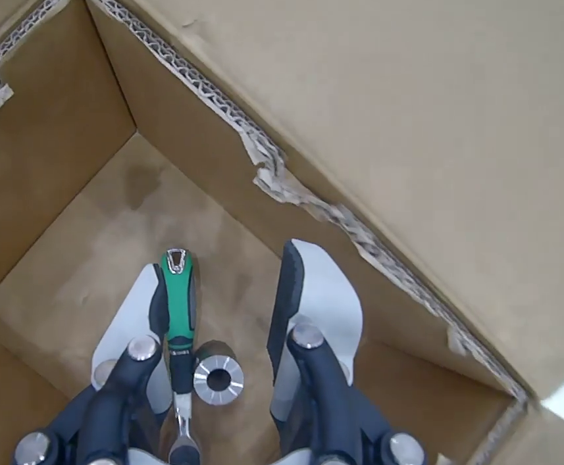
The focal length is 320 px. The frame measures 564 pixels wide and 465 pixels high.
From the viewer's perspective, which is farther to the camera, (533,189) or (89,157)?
(89,157)

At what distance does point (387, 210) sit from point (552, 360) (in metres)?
0.11

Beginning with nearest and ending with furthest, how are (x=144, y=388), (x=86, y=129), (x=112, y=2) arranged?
(x=144, y=388) < (x=112, y=2) < (x=86, y=129)

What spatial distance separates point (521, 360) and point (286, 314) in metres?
0.14

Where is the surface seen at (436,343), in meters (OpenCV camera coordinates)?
(0.088, 0.066, 0.193)

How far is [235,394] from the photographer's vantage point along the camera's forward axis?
229 millimetres

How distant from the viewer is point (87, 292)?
0.25 metres

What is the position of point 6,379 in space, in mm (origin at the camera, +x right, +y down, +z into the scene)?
(-207, 112, 203)

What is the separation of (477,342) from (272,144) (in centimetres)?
14.0

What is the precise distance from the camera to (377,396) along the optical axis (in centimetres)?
24.4

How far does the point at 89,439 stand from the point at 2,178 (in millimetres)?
174

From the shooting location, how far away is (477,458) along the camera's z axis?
16.7 cm

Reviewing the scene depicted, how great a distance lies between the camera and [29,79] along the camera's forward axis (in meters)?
0.14

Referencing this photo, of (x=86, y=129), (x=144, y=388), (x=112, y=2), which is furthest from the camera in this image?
(x=86, y=129)

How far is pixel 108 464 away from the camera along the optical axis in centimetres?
5.3

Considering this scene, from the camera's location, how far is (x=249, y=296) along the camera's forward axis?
11.23 inches

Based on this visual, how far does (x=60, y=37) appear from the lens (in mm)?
138

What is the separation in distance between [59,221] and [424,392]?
12.08 inches

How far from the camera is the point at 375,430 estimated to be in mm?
74

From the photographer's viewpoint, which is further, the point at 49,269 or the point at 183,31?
the point at 49,269

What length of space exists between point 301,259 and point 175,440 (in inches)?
9.31

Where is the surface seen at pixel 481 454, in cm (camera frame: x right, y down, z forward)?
(10.3, 11.6, 16.8)

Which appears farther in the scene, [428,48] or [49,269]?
[49,269]
